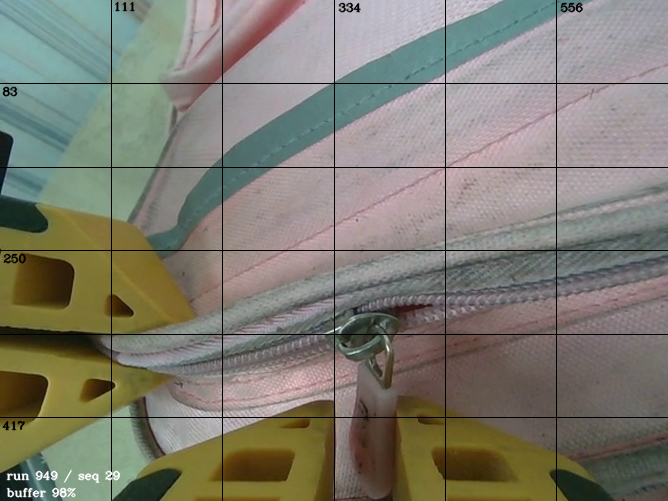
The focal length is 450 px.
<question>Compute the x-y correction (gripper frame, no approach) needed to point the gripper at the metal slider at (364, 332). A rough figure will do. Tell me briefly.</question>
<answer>Approximately 1 millimetre left and 22 millimetres up.</answer>
